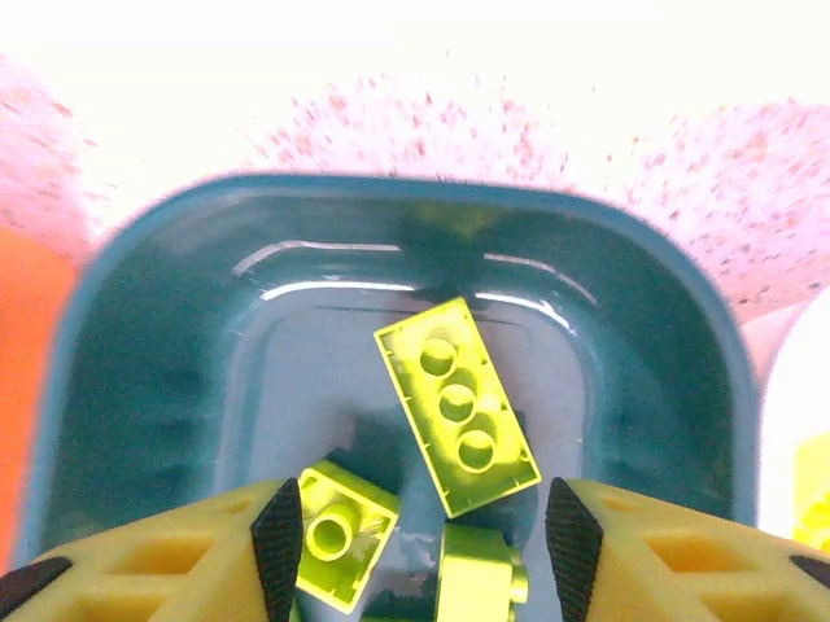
### I need the length of the lego at pixel 450,391. No need to be exact.
I'd put the lego at pixel 450,391 at 6 centimeters.

### Estimate the lego at pixel 450,391's real width, not how big it looks in the image. No need to be exact.
I'd put it at 3 centimeters.

### Estimate the distance from the camera to the teal bin. No need to be exact.
Looks like 18 centimeters.

